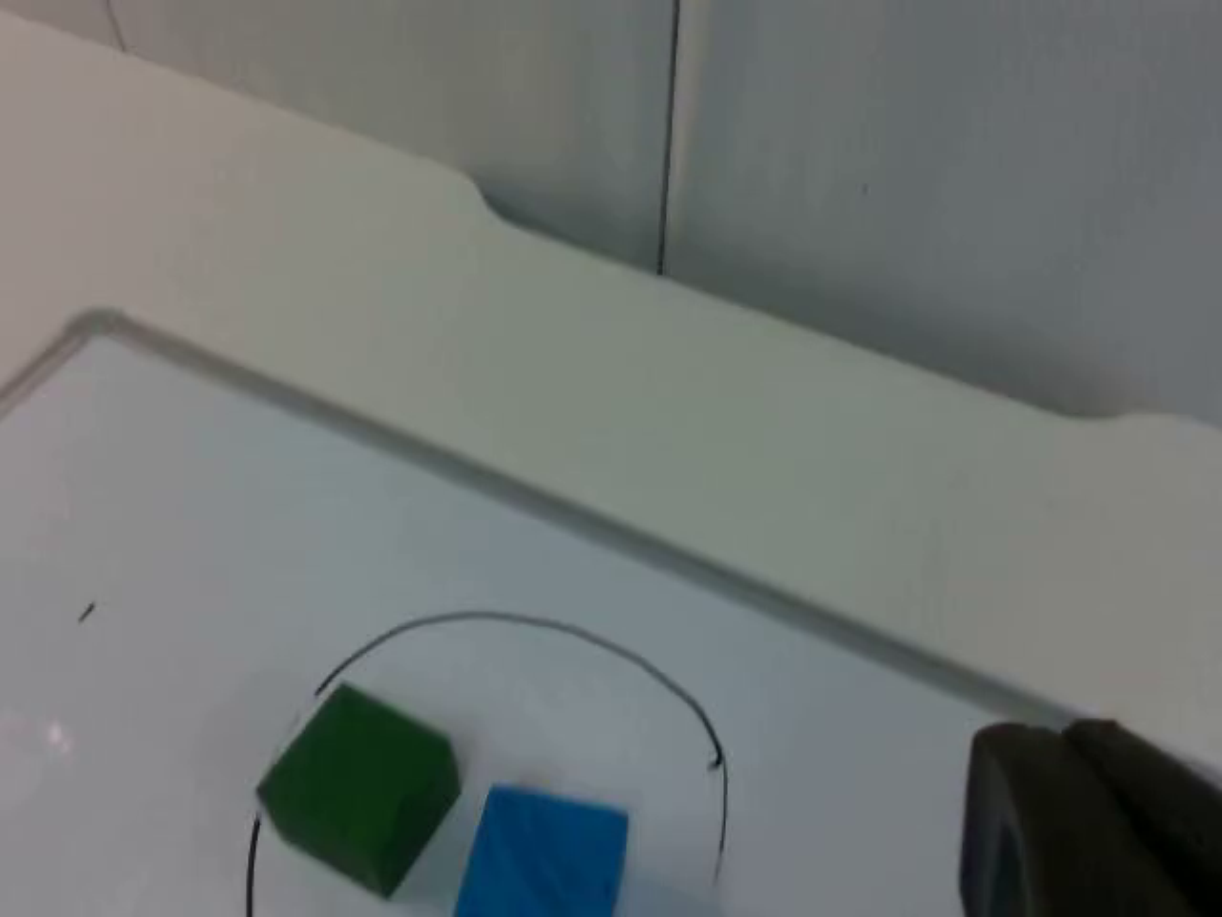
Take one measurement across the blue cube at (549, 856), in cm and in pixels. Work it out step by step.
True size ~ 5.1 cm
Endpoints: (471, 851), (623, 862)
Size in pixels = sqrt((623 - 471)**2 + (862 - 851)**2) = 152 px
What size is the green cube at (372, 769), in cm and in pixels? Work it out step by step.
True size ~ 6.1 cm
Endpoints: (315, 856), (408, 716)
Size in pixels = sqrt((408 - 315)**2 + (856 - 716)**2) = 168 px
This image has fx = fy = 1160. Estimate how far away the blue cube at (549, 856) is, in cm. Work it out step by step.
Depth = focal length * true size / size in pixels = 1160 * 5.1 / 152 = 38.9 cm
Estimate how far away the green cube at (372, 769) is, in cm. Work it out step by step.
Depth = focal length * true size / size in pixels = 1160 * 6.1 / 168 = 42.1 cm
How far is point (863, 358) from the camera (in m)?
0.619
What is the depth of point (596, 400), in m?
0.595
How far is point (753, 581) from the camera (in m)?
0.524
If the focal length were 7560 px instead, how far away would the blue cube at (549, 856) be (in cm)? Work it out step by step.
Depth = focal length * true size / size in pixels = 7560 * 5.1 / 152 = 253.7 cm
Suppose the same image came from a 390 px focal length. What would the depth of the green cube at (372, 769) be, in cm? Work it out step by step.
Depth = focal length * true size / size in pixels = 390 * 6.1 / 168 = 14.2 cm
